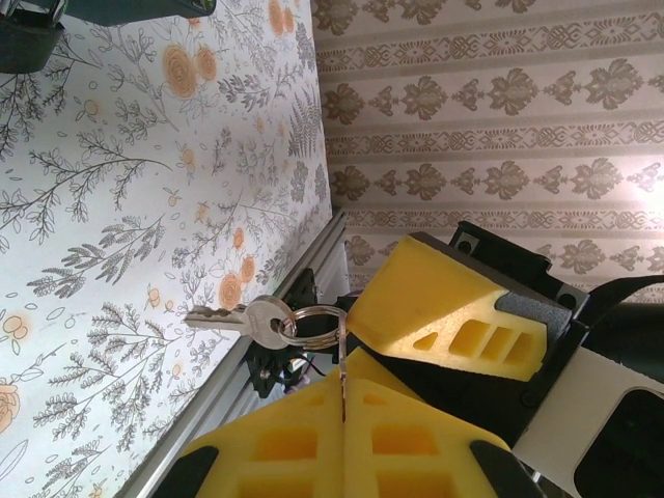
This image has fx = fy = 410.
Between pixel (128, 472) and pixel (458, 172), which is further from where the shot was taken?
pixel (458, 172)
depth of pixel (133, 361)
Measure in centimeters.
28.0
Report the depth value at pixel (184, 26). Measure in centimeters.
32.1
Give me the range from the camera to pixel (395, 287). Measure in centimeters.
10.7
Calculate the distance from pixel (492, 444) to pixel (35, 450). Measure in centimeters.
25.3
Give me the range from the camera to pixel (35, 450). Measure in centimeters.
21.6
